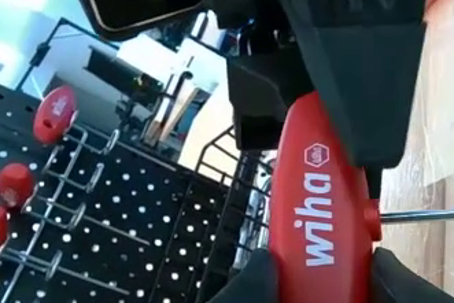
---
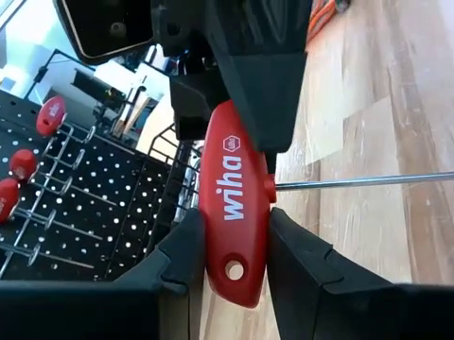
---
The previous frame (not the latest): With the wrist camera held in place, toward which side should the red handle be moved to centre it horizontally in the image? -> Right.
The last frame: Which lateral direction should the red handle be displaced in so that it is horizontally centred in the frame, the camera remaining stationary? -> Right.
